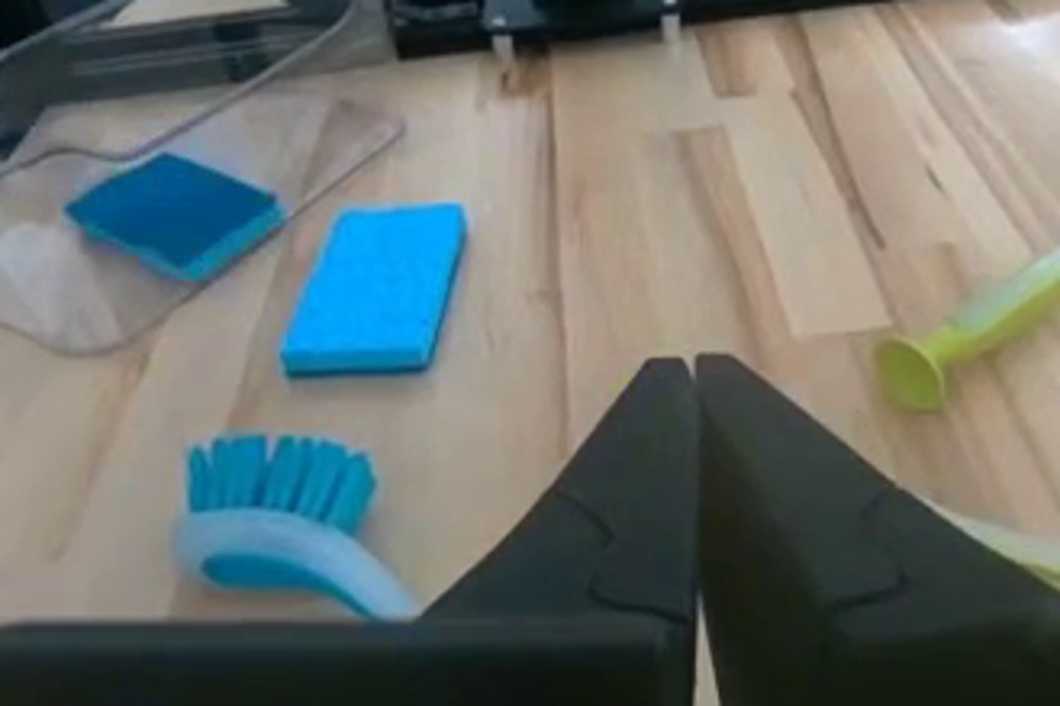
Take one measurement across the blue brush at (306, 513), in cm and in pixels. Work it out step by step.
Actual span ≈ 5.0 cm
Edges: (291, 588), (322, 439)
Span in pixels = √((322 - 291)² + (588 - 439)²) = 152 px
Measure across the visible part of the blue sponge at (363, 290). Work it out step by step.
Actual span ≈ 6.6 cm
Edges: (304, 290), (449, 290)
Span in pixels = 449 - 304 = 145 px
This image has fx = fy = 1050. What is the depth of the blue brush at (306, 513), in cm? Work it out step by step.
Depth = focal length · actual span / span in pixels = 1050 · 5.0 / 152 = 34.5 cm
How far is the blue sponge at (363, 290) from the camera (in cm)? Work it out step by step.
Depth = focal length · actual span / span in pixels = 1050 · 6.6 / 145 = 47.8 cm
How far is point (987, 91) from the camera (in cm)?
57.0
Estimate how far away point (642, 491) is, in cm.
7.3
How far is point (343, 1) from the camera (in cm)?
60.7
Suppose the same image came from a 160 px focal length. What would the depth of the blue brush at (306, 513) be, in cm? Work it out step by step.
Depth = focal length · actual span / span in pixels = 160 · 5.0 / 152 = 5.3 cm
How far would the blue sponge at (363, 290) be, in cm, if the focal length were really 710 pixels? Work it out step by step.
Depth = focal length · actual span / span in pixels = 710 · 6.6 / 145 = 32.3 cm
